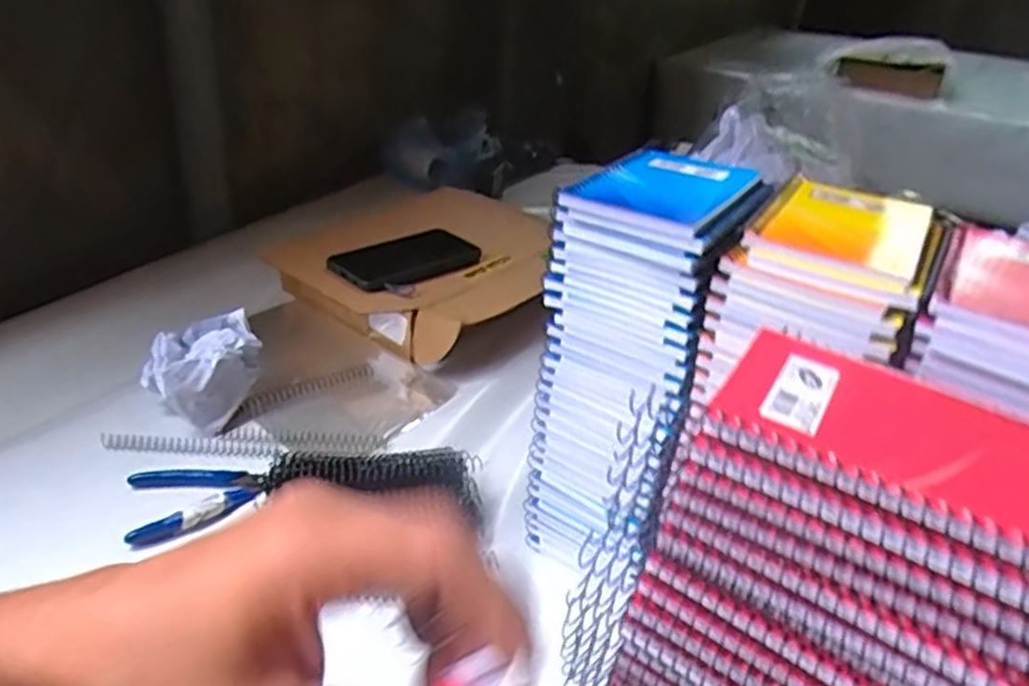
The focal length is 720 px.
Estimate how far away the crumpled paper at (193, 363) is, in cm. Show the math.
Edges: (244, 310), (167, 409)
True size parallel to the image plane ≈ 11.2 cm
Size in pixels = √((244 - 167)² + (409 - 310)²) = 125 px
Depth = focal length × true size / size in pixels = 720 × 11.2 / 125 = 64.5 cm
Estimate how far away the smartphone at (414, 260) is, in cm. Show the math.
Edges: (342, 278), (474, 244)
True size parallel to the image plane ≈ 15.5 cm
Size in pixels = √((474 - 342)² + (278 - 244)²) = 136 px
Depth = focal length × true size / size in pixels = 720 × 15.5 / 136 = 82.1 cm
